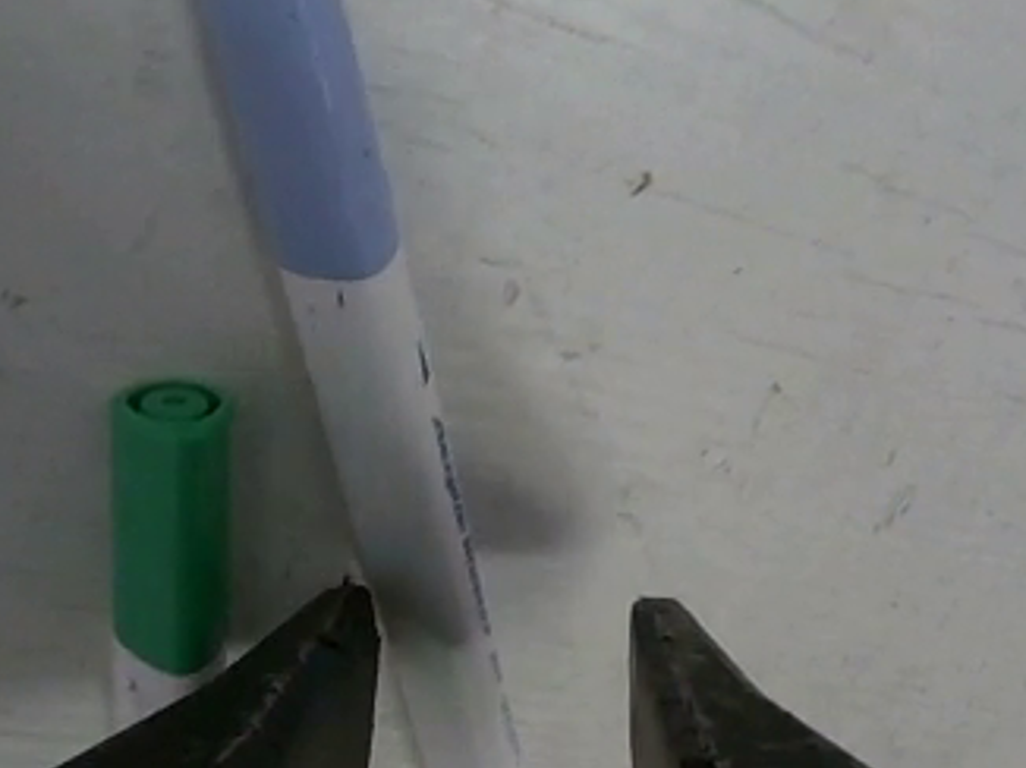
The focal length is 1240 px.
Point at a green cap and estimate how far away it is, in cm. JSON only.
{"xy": [171, 426], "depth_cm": 12.2}
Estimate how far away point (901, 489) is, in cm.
17.9
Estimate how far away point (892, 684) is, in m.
0.201
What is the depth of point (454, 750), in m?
0.170
